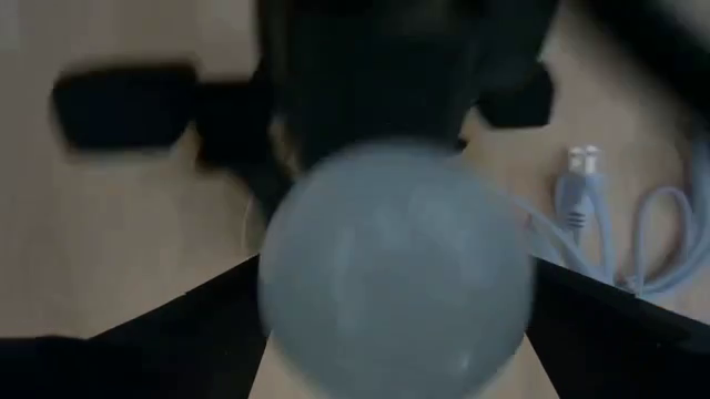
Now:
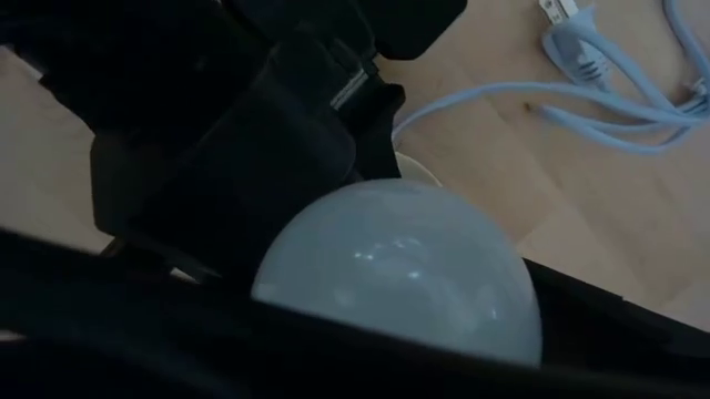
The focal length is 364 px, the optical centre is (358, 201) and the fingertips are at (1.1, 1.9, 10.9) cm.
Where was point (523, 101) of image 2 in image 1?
[528, 213]
